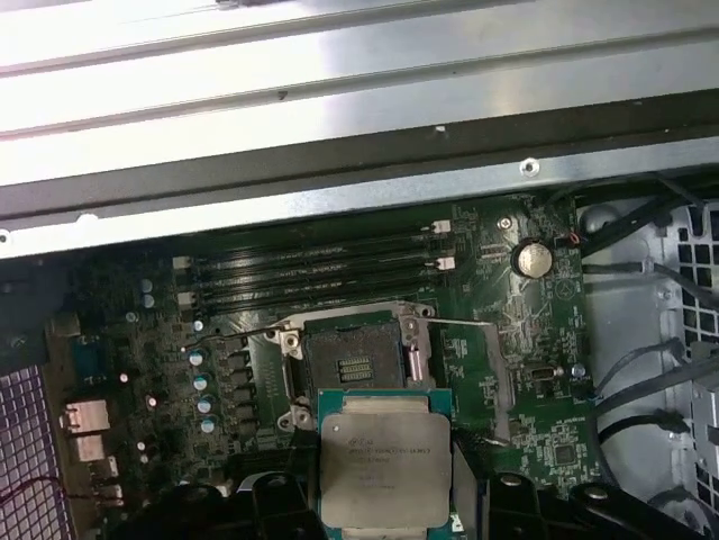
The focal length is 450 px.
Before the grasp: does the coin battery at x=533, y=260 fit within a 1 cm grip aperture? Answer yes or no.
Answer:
No
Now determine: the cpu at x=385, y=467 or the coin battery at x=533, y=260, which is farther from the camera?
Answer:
The coin battery
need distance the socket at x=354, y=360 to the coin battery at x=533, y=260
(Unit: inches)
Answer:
4.8 in
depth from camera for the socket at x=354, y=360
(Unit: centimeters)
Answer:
27.1 cm
